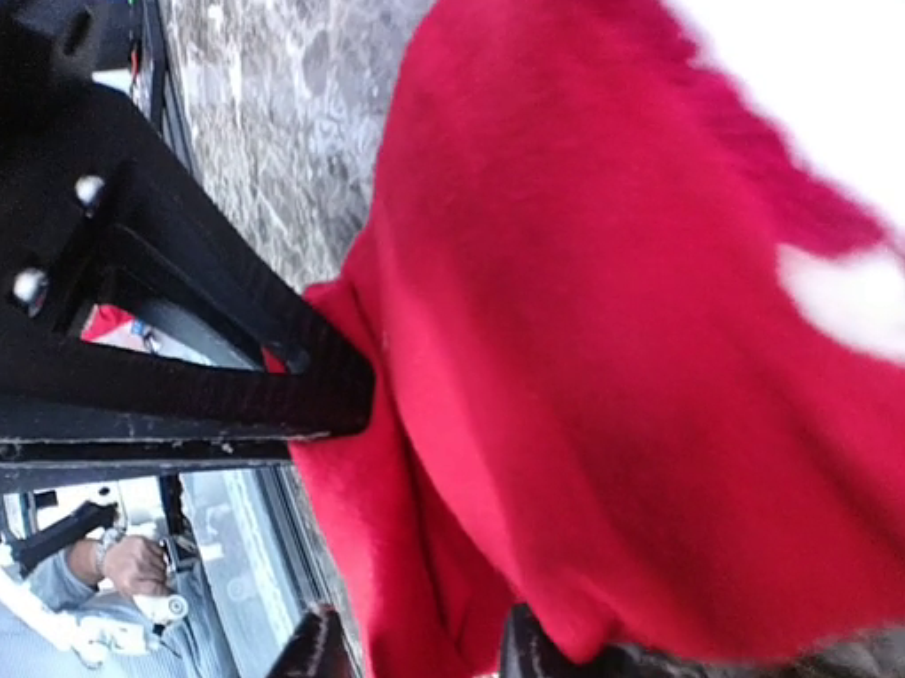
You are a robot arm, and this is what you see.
Input: What depth does the camera see the bright red soft fabric sock at (614, 441) at? A rough figure will do. Tell me briefly.
Output: Roughly 62 millimeters.
Input: Left or right: where is the bright red soft fabric sock at (614, 441) relative to the jaws? Tell me briefly.
Output: From what I can see, right.
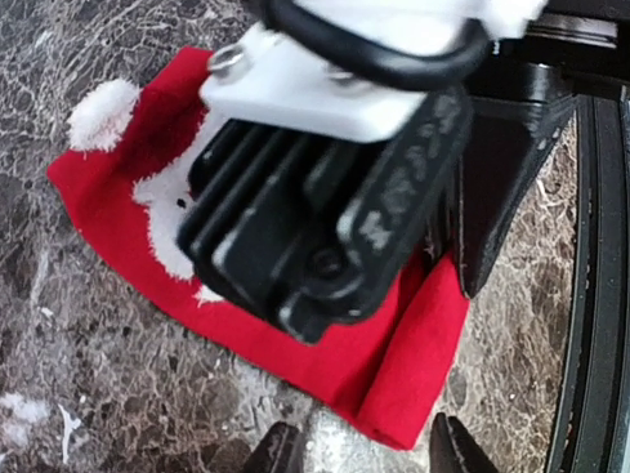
Input: What depth does the camera see the bright red soft fabric sock at (380, 370) at? A rough figure will do. Tell me briefly.
Output: Roughly 133 millimeters.
